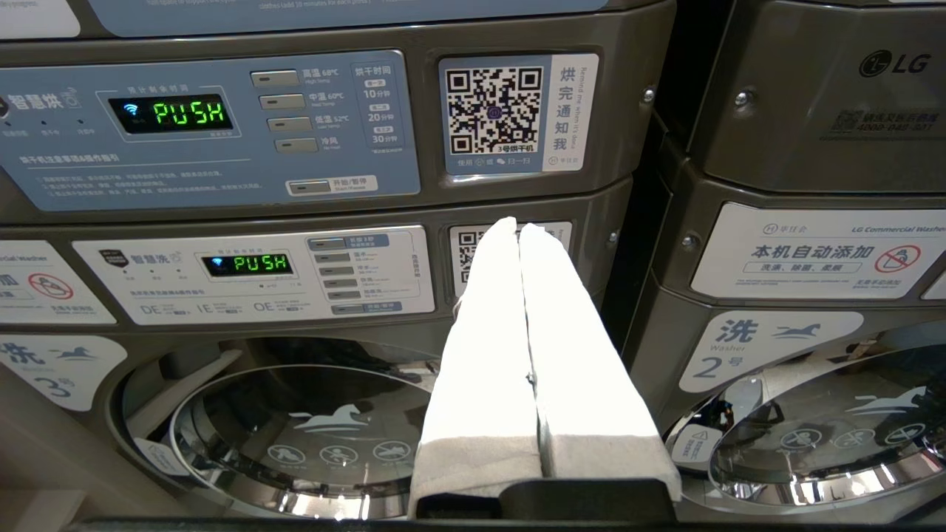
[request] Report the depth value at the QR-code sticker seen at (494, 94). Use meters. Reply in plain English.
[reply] The QR-code sticker seen at (494, 94) has a depth from the camera of 0.309 m.
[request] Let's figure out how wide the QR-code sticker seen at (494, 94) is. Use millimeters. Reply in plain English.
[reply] A gripper closing on the QR-code sticker seen at (494, 94) needs an opening of about 61 mm.
